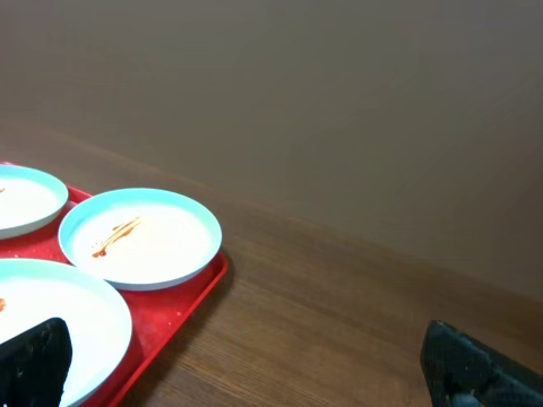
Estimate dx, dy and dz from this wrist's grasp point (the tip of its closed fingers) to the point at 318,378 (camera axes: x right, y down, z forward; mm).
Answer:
(49, 124, 241)

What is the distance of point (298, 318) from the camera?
0.404 m

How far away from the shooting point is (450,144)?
0.551 metres

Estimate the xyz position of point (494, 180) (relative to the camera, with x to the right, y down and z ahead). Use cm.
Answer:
(32.3, -3.4, 55.3)

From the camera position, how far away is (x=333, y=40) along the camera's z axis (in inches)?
21.43

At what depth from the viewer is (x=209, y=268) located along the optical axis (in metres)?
0.432

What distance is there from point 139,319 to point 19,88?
658 mm

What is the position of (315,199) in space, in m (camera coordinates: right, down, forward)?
(0.073, -0.007, 0.636)

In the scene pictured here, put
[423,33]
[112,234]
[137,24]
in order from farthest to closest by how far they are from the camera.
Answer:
[137,24] → [423,33] → [112,234]

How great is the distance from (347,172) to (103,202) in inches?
14.70

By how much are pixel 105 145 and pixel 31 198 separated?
269 millimetres

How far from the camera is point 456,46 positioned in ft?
1.666

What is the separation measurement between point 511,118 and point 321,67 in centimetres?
27.1

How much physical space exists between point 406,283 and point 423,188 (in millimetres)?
152

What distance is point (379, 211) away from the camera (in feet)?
2.011

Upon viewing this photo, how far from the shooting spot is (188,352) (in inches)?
12.66

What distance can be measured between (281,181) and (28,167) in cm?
41.1

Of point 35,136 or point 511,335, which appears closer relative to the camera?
point 511,335

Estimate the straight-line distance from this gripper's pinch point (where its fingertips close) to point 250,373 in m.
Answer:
0.252

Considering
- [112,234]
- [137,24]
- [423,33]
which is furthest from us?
[137,24]

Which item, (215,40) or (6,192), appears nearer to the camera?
(6,192)

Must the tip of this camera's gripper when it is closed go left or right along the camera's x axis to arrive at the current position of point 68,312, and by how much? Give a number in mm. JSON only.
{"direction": "left", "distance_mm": 174}

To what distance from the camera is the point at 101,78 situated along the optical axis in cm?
66.8

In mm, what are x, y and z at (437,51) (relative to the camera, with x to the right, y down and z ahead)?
(226, -209, 516)

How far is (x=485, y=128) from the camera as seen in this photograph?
533 mm

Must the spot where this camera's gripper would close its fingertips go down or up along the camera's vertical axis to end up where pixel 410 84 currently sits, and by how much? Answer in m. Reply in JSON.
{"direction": "up", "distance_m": 0.206}
